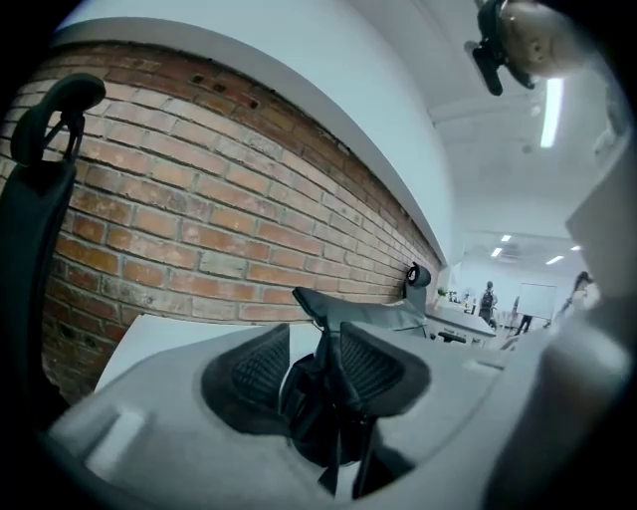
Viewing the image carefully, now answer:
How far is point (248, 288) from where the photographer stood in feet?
1.26

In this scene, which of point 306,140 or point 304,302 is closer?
point 304,302

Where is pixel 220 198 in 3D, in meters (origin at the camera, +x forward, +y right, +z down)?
(0.318, -0.239, -0.133)

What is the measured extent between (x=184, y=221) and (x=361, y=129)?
567 mm

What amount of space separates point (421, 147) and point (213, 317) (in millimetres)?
1268

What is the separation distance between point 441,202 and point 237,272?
1580mm

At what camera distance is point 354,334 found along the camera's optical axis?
0.271 ft

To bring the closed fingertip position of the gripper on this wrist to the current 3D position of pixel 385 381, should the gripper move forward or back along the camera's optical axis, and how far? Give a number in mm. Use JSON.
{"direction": "back", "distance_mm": 55}

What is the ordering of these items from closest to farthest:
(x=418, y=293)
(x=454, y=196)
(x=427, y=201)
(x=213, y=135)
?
1. (x=213, y=135)
2. (x=427, y=201)
3. (x=418, y=293)
4. (x=454, y=196)

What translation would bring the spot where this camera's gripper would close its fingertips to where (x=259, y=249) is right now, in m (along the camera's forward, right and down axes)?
(0.283, -0.169, -0.063)

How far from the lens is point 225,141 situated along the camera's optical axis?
0.977 ft

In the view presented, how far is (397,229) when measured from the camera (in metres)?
0.89

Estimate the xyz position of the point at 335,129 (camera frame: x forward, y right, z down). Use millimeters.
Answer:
(427, 60, -420)

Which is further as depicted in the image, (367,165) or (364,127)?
(367,165)

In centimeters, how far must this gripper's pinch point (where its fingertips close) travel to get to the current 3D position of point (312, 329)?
46.4

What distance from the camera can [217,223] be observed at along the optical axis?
32.1 cm

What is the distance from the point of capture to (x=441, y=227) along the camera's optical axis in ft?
3.92

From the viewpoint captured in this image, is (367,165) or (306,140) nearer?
(306,140)

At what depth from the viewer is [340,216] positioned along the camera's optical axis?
569mm

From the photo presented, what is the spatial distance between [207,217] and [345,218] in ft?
1.54

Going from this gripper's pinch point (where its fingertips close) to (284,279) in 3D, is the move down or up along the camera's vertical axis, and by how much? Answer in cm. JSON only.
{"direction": "down", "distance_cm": 2.8}

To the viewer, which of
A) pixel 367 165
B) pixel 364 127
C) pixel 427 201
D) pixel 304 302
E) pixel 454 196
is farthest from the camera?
pixel 454 196

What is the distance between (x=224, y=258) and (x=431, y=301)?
2.69 metres

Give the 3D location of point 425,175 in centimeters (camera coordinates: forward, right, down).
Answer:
(77.5, 68.1, -49.1)

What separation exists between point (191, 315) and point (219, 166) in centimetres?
37.7

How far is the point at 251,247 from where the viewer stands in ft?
1.24

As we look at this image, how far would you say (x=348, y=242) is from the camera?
24.08 inches
